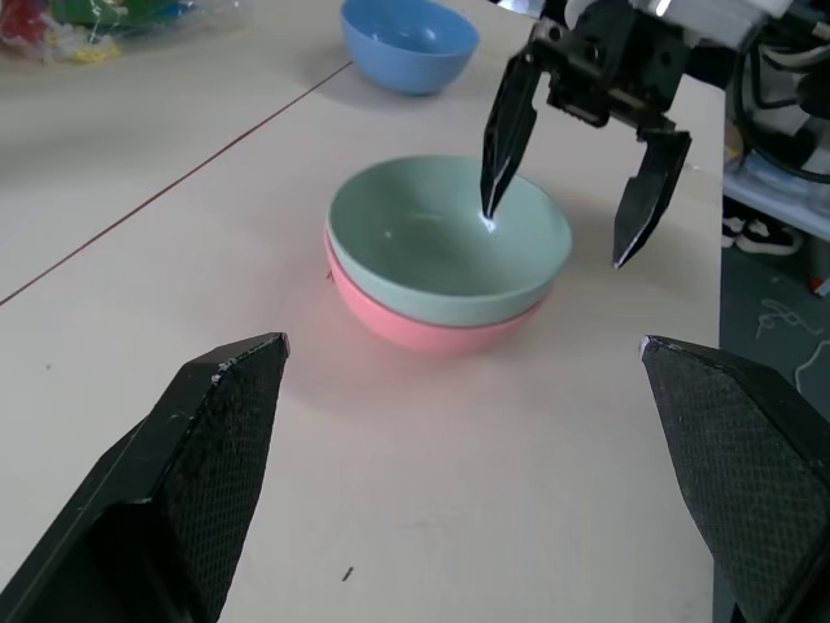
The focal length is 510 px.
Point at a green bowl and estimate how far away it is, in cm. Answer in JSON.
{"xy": [410, 234], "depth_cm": 32.3}
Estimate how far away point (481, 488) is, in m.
0.243
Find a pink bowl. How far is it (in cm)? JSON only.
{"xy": [405, 331], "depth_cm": 24.9}
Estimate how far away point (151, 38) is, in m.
0.453
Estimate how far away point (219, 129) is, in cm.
38.7
